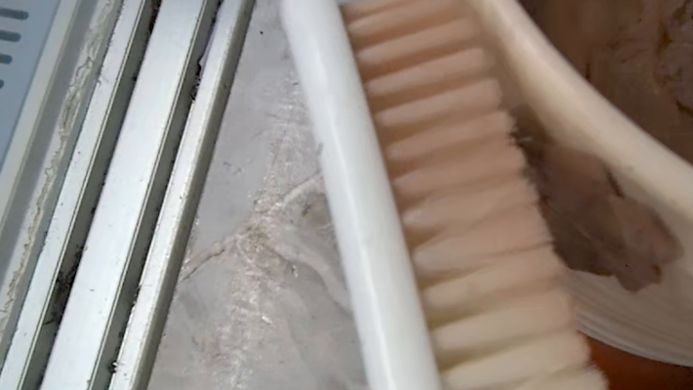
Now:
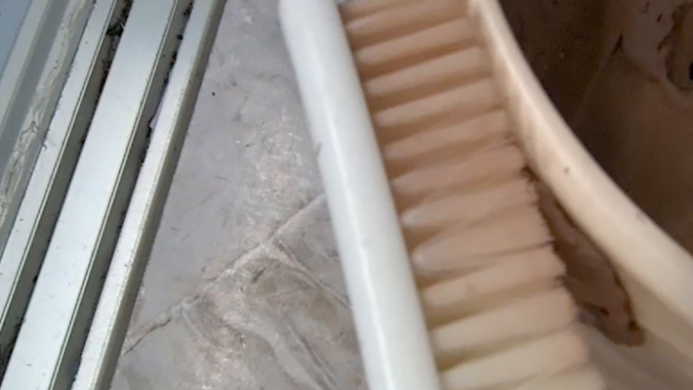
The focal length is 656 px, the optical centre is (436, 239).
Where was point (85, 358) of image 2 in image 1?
[143, 285]
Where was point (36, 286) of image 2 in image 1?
[94, 217]
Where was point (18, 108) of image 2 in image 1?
[72, 44]
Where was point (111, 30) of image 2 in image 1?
out of view
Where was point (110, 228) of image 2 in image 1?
[164, 162]
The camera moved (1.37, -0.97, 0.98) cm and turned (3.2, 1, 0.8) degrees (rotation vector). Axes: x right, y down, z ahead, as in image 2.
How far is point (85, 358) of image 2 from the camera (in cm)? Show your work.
In image 1: (143, 285)
Lens distortion: small, but non-square pixels can throw off triangulation
Estimated depth: about 26.9 cm
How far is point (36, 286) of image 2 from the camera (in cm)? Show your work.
In image 1: (94, 217)
Lens distortion: small
Without the rotation = (94, 217) rotated by (-3.2, -1, -0.8) degrees = (79, 259)
Disparity in x = 79 - 36 = 43 px
Pixels from centre = 79 - 436 = -357 px
Depth = (focal length * move right - pixels from centre * move ahead) / disparity = (656 * 1.37 - (-357) * 0.98) / 43 = (898.72 - (-349.86)) / 43 = 1248.58 / 43 = 29.0 cm
